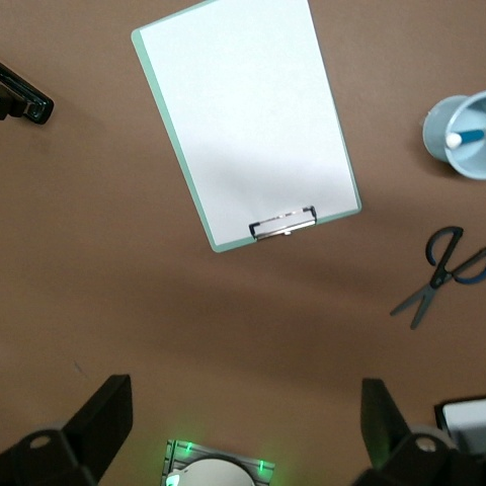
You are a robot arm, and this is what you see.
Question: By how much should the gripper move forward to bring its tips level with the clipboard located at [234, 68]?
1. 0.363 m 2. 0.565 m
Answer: 1

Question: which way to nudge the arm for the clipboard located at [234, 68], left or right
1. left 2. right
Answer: 1

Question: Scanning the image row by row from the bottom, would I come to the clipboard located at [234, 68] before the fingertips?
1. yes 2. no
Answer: 2

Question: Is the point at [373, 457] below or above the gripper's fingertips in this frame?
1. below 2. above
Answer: 1

